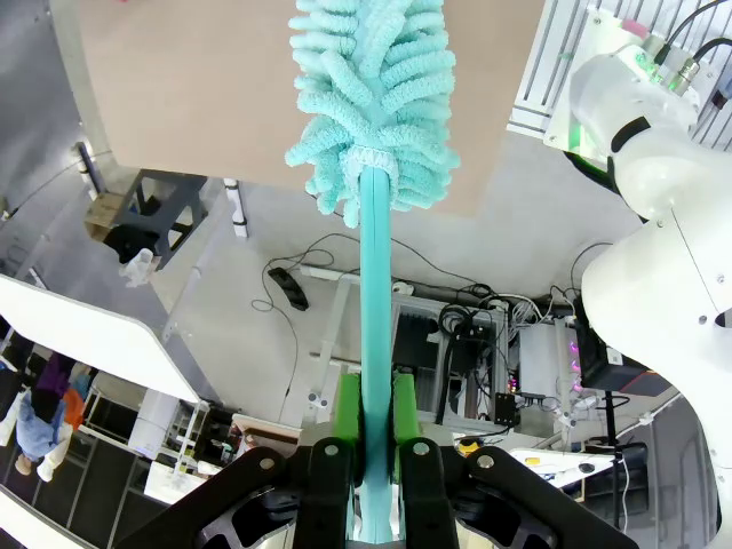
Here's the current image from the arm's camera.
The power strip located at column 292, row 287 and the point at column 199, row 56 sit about 1.90 m from each other.
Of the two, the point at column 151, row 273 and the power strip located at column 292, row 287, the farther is the power strip located at column 292, row 287.
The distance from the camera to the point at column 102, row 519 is 4.99 m.
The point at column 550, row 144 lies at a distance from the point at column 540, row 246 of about 1.20 m.
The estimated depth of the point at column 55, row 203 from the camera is 2.17 m.
